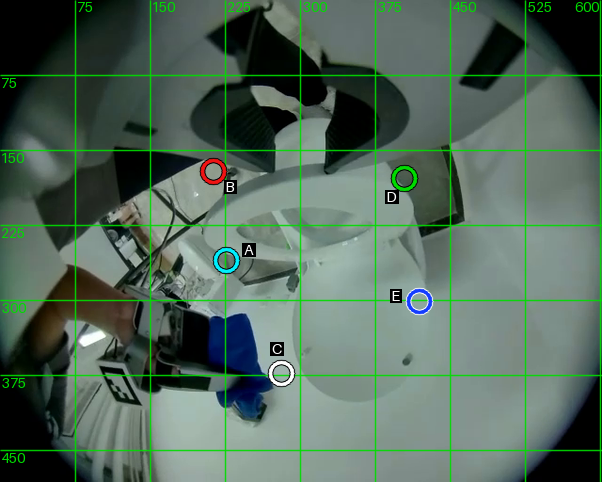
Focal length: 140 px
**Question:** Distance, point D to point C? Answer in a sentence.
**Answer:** Between point D and point C, the distance is 44.9 in.

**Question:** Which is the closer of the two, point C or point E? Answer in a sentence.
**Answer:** Comparing how far point C and point E are from the camera, the nearer is point E.

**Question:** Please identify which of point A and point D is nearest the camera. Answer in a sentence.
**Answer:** Between point A and point D, the one more in the foreground is point D.

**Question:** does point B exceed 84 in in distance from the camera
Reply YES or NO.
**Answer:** NO

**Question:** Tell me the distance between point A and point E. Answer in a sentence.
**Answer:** A straight line from point A to point E would be 50.9 in long.

